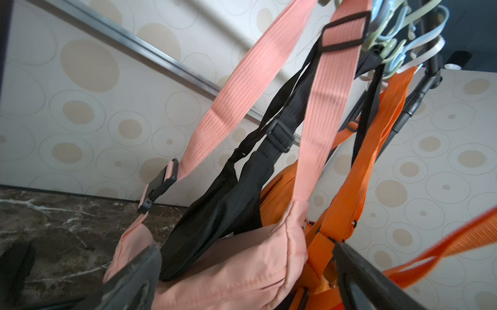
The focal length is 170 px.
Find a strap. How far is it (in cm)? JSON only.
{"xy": [263, 61], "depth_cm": 17.7}
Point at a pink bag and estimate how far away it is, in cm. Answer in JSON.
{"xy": [246, 273], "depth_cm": 17.0}
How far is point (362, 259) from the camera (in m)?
0.079
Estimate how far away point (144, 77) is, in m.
0.460
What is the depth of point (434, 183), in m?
0.638
